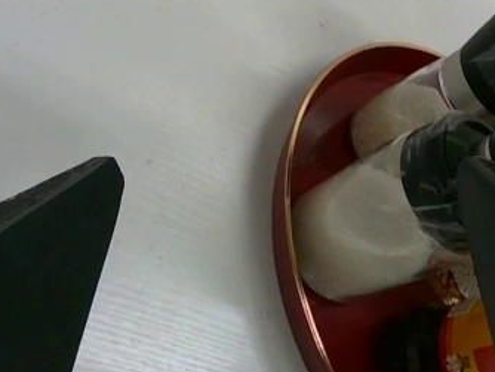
Depth of the red tray near (334, 334) from the viewer? Give it in cm. Leave out the unit.
29.4
